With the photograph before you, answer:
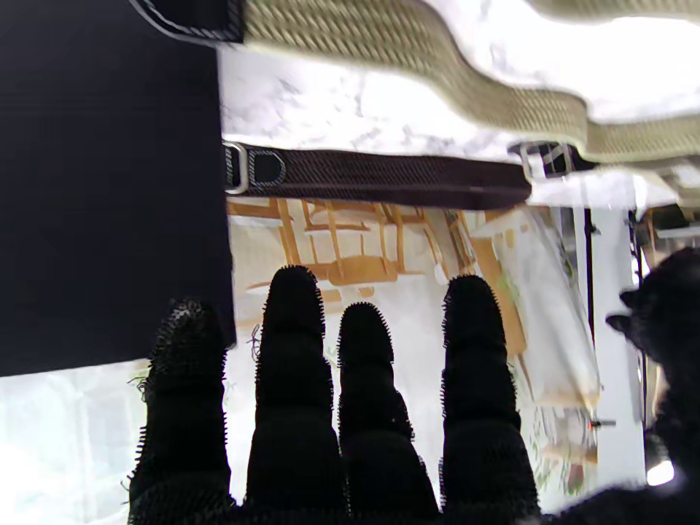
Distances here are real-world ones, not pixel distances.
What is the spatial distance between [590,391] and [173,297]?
1.502 meters

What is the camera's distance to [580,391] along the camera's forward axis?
4.186 feet

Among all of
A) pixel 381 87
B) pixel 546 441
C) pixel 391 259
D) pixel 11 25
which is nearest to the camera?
pixel 11 25

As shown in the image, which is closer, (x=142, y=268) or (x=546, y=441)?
(x=142, y=268)

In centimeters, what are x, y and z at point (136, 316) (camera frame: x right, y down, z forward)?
(-7.8, 2.0, 15.3)

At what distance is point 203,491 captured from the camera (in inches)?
3.36

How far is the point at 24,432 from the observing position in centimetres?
48.3

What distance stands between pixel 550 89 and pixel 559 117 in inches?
1.17

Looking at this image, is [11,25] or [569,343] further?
[569,343]

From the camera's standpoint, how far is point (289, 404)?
0.305ft

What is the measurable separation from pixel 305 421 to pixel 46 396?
0.557 meters

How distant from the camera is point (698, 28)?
0.655ft

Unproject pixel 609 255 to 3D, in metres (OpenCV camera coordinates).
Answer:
(1.139, -0.031, 1.665)

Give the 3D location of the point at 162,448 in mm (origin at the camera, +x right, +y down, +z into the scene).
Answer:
(-42, 42, 93)

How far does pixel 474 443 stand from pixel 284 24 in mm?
157

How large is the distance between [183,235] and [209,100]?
56mm

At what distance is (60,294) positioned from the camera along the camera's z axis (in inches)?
5.67

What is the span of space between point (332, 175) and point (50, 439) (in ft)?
1.519

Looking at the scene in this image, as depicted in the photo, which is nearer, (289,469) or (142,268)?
(289,469)

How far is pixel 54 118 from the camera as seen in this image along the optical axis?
14.6cm

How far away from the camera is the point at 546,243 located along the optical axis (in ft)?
4.263

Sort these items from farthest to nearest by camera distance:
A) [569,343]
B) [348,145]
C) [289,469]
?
1. [569,343]
2. [348,145]
3. [289,469]

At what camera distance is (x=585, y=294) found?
1.344 m
